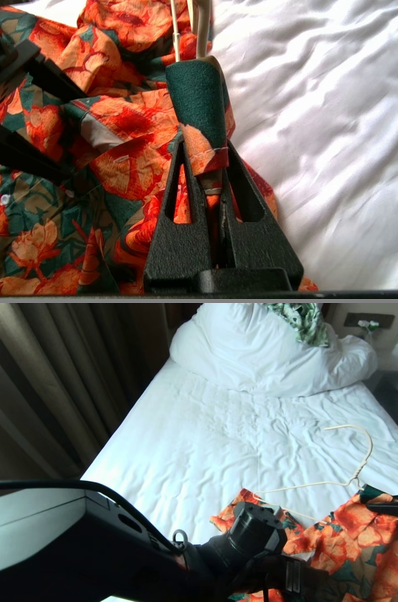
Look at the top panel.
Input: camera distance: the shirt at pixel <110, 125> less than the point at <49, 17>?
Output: yes
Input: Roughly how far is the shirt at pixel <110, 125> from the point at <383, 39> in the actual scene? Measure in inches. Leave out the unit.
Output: 13.2
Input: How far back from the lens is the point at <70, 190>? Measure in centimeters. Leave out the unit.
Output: 31.0
